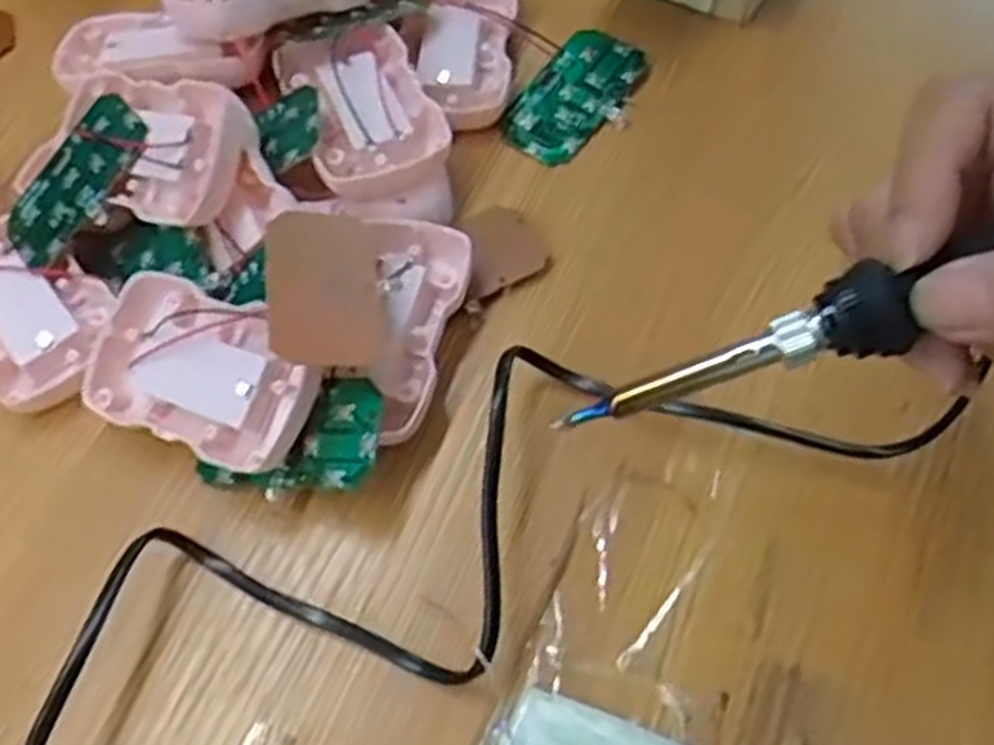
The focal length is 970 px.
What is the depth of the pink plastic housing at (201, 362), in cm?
33.8
